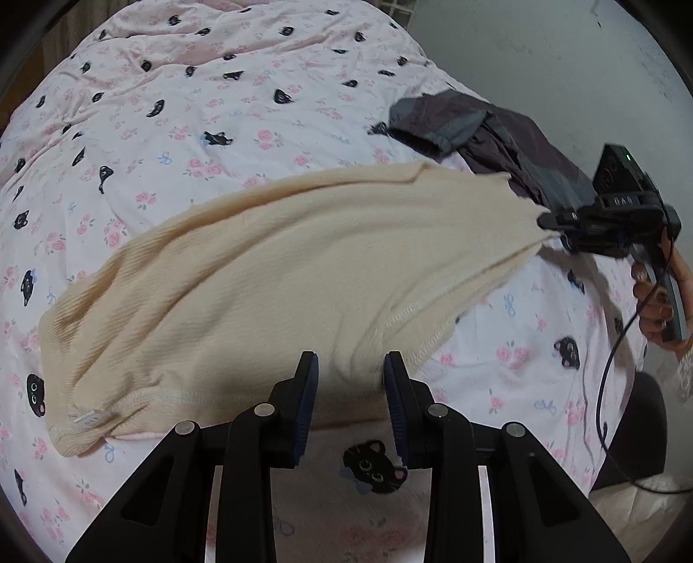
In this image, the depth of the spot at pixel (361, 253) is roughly 0.164 m.
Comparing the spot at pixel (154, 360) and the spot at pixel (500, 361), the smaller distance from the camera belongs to the spot at pixel (154, 360).
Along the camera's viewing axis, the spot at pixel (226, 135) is 0.192 m out.
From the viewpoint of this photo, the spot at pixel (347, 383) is 0.126 m away.
